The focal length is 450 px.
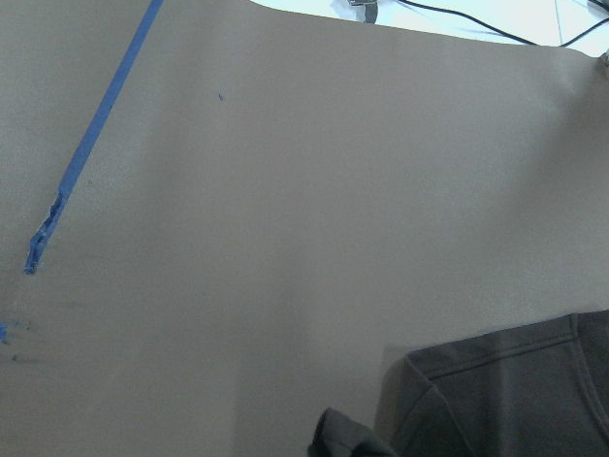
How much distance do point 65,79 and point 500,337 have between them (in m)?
0.344

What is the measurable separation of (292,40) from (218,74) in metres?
0.068

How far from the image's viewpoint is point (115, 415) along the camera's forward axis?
0.230 m

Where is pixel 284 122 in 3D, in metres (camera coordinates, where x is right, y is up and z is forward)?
(-0.014, 0.075, 0.322)

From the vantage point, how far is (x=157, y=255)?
272 mm

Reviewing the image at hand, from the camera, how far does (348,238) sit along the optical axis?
283 mm

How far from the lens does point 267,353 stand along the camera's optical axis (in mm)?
248

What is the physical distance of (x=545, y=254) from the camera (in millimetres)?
283

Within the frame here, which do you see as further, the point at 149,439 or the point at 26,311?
the point at 26,311

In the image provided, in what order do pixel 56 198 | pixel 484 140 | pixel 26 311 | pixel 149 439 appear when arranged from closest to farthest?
pixel 149 439 < pixel 26 311 < pixel 56 198 < pixel 484 140

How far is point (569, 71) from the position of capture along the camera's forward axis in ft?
1.166

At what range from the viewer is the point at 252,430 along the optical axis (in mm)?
230

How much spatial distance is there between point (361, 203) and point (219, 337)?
0.122 m

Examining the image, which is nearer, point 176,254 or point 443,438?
point 443,438

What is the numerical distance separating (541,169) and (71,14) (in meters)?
0.381

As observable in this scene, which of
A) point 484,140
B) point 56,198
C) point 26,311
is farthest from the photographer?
point 484,140

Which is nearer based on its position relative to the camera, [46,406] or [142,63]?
[46,406]

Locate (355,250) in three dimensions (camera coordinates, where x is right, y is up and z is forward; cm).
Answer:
(3.1, -1.4, 27.9)

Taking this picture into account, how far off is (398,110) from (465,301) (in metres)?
0.148

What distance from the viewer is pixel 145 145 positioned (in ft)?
1.011

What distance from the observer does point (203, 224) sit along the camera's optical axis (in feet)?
0.927

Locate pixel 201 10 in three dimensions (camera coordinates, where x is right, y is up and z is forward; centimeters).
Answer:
(-8.5, 18.0, 37.2)

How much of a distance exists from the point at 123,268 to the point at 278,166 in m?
0.117
